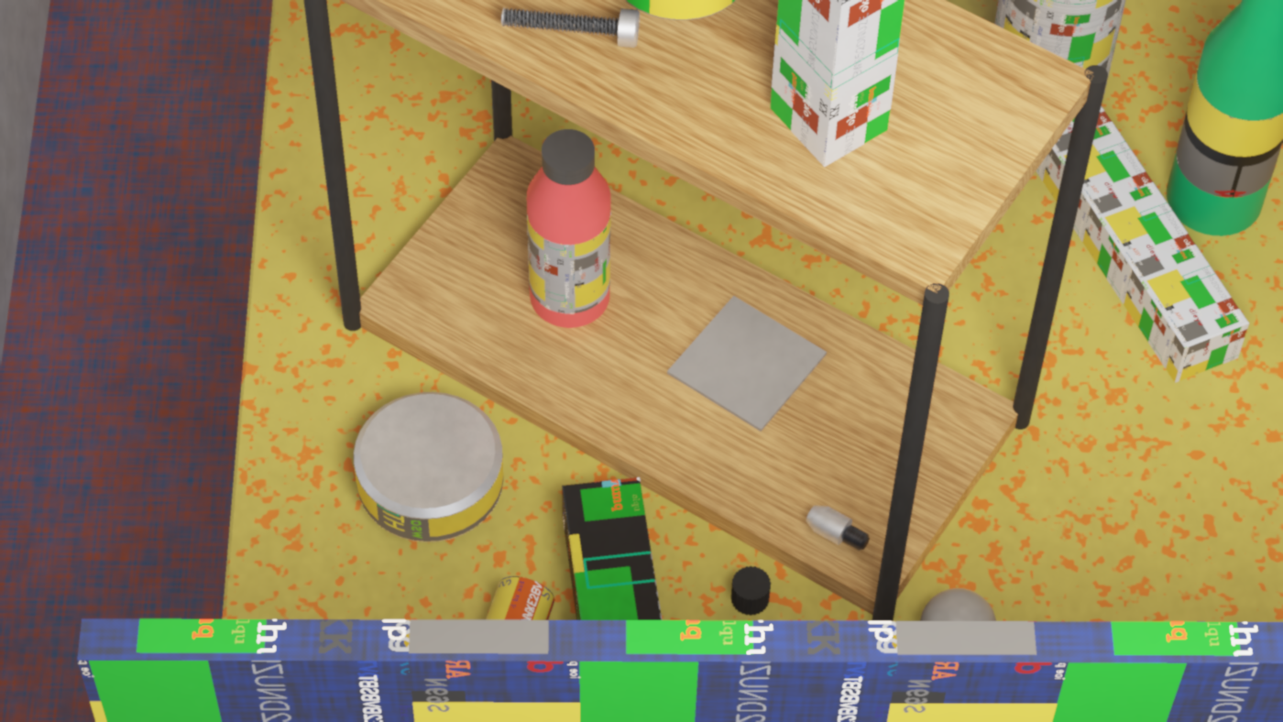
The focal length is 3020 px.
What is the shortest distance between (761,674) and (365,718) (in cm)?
17.9

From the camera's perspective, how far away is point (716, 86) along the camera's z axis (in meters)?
1.507

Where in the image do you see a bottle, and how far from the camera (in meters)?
[568,233], 1.719 meters

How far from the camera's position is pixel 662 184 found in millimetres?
1878

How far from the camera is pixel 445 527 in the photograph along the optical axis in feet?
5.640

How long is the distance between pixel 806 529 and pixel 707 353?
131mm

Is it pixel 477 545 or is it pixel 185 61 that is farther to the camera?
pixel 185 61

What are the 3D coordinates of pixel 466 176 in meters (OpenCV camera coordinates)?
(-0.107, -0.114, 1.860)

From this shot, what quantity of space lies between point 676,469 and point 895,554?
0.544 ft

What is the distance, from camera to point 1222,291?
179.2cm

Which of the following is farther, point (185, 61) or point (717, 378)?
point (185, 61)

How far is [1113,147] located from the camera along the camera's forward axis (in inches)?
72.82

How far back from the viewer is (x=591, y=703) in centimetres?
132.8

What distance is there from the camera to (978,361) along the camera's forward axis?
1809 mm

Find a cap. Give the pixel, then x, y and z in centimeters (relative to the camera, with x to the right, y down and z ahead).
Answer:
(751, 590), at (6.2, 12.9, 170.0)

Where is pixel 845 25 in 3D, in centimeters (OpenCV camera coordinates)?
(9.4, -15.5, 139.3)

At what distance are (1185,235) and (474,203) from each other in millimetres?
430

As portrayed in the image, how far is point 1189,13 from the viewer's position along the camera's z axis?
1960mm

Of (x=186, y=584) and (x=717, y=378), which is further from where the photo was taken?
(x=186, y=584)
